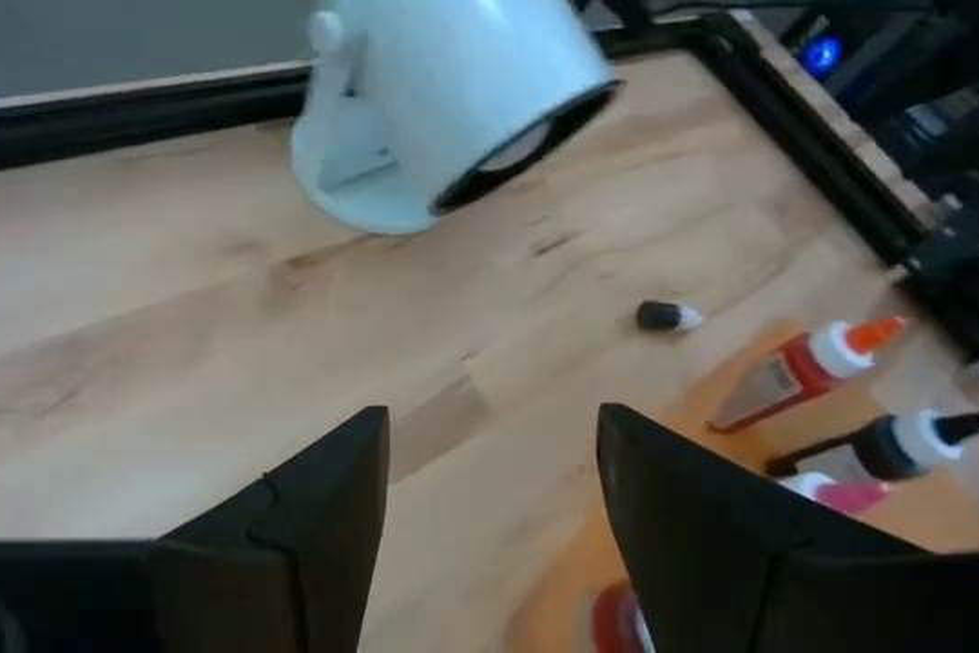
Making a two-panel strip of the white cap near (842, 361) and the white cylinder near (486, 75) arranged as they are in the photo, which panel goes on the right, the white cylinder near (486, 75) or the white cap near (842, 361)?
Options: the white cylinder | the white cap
the white cap

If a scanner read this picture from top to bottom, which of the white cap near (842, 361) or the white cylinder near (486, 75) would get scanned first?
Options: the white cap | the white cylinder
the white cylinder

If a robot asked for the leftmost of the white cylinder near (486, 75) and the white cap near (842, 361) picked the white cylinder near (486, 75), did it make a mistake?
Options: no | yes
no

